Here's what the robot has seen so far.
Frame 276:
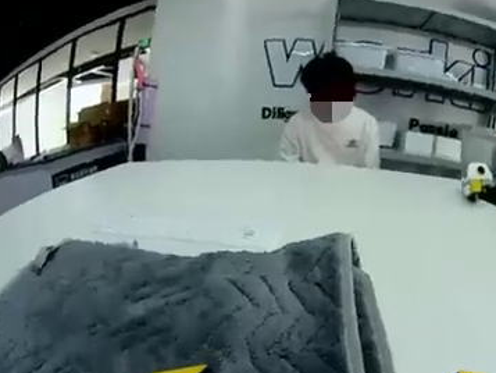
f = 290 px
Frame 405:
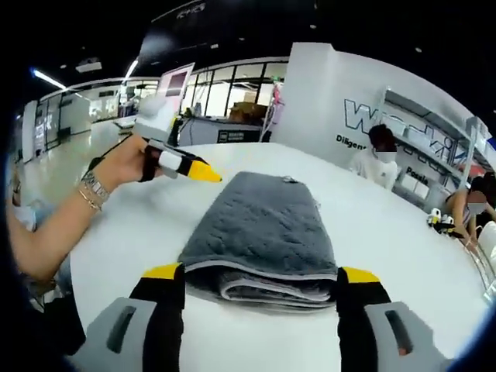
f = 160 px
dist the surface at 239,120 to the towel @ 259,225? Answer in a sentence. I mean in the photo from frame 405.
From the surface at 239,120 to the towel @ 259,225 it is 2.85m.

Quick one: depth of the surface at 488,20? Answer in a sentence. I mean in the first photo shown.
The estimated depth of the surface at 488,20 from the camera is 1.78m.

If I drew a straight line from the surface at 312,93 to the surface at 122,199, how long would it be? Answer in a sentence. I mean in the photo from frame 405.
Measured point to point, the surface at 312,93 and the surface at 122,199 are 2.87m apart.

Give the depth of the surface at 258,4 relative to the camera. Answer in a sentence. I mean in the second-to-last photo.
The camera sees the surface at 258,4 at a depth of 2.38m.

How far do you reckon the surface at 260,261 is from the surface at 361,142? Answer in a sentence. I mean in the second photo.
Measured in 3D, the distance from the surface at 260,261 to the surface at 361,142 is 2.68m.

